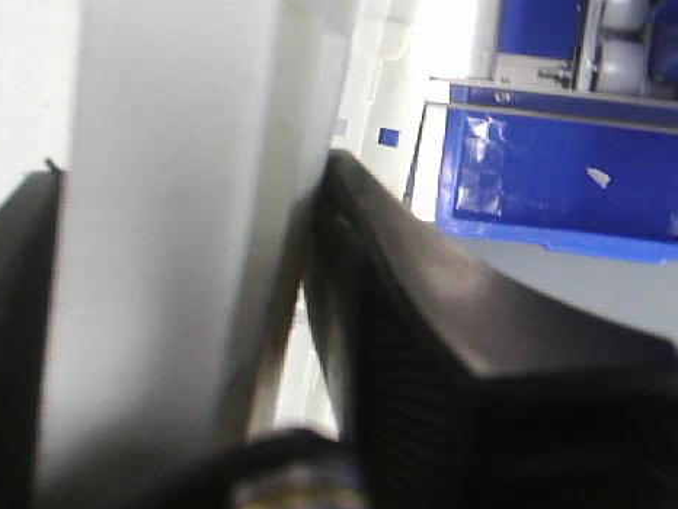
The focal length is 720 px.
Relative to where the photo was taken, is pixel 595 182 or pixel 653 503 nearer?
pixel 653 503

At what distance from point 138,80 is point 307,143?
2.9cm

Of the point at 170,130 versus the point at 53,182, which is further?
the point at 53,182

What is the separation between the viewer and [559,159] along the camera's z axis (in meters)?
0.838

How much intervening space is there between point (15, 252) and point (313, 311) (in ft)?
0.167

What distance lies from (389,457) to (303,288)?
0.052 meters

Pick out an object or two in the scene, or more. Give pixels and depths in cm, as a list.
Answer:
- white wall (173, 105): 8.0 cm

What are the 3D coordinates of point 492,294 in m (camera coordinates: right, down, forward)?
(0.017, 0.004, 0.079)

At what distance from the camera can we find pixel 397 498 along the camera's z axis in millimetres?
80

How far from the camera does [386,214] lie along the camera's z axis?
10.1cm

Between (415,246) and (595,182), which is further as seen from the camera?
(595,182)

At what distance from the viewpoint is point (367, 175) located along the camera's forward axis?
0.116 m

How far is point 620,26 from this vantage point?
367 millimetres

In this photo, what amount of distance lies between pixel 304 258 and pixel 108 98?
0.049 m

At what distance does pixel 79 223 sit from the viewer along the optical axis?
0.082 metres

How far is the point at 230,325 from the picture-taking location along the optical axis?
8.7 centimetres

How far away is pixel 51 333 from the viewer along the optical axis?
0.084 meters

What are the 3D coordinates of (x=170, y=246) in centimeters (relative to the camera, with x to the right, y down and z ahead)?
(-1.9, -0.1, 8.3)
